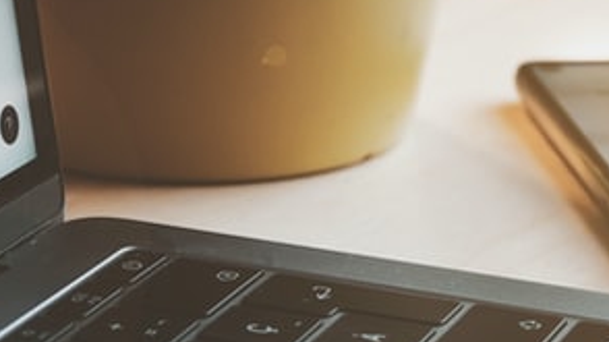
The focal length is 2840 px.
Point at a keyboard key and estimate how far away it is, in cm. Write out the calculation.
Pixel: (351, 299)
Opposite edges: (253, 291), (454, 309)
Apparent span = √((454 − 253)² + (309 − 291)²) = 202 px
Real span ≈ 3.3 cm
Depth = focal length × real span ÷ apparent span = 2840 × 3.3 ÷ 202 = 46.4 cm
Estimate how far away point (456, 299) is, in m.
0.466
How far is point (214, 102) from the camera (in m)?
0.540
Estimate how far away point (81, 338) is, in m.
0.446
